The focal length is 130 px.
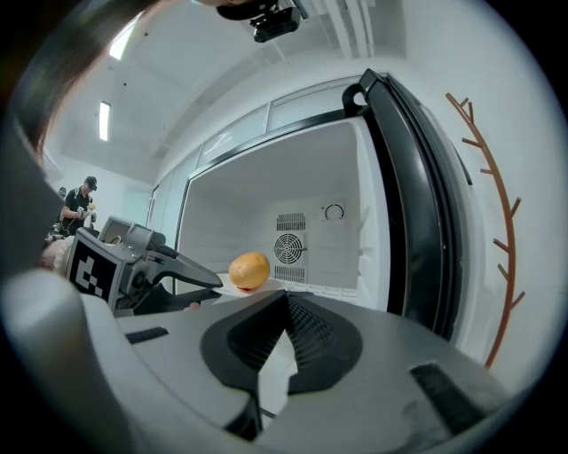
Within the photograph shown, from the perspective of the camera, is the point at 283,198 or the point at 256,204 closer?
the point at 283,198

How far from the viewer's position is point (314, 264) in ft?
1.02

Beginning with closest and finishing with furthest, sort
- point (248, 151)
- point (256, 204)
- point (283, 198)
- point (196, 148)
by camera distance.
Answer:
point (248, 151) → point (283, 198) → point (256, 204) → point (196, 148)

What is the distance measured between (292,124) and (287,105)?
1.15m

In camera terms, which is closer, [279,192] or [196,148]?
[279,192]

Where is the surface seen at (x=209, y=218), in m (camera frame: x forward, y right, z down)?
(0.325, -0.195, -0.018)

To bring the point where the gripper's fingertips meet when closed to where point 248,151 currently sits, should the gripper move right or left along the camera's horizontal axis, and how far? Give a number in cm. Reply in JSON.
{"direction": "left", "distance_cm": 5.0}

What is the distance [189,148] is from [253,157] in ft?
8.10

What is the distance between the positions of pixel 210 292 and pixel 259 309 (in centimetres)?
12.4

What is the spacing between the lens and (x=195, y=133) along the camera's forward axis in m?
1.79

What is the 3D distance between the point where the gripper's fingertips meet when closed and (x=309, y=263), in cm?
22.6

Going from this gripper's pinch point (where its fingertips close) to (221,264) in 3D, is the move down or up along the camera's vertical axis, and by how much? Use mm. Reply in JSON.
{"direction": "down", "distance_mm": 58}

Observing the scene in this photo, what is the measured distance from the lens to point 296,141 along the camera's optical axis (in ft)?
0.54

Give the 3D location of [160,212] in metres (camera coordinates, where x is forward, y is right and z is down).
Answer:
(2.040, -2.407, -0.252)

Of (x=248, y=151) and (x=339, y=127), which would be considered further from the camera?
(x=248, y=151)

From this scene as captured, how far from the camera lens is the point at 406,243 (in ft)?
0.24

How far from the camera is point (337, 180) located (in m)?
0.24

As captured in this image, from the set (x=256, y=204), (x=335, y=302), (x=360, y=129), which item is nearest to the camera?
(x=335, y=302)

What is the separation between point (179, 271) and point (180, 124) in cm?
374.6

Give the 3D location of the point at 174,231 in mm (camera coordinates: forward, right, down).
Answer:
(1457, -1432, 85)

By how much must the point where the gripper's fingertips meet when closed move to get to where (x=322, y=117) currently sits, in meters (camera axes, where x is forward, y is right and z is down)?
(0.034, 0.056, -0.191)

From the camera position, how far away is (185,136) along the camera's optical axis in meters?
2.08

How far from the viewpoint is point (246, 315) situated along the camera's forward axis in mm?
67

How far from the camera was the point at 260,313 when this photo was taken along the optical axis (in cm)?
7.3

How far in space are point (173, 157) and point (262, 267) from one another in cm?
343.8

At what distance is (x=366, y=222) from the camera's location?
0.14 metres

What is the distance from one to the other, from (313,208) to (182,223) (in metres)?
0.32
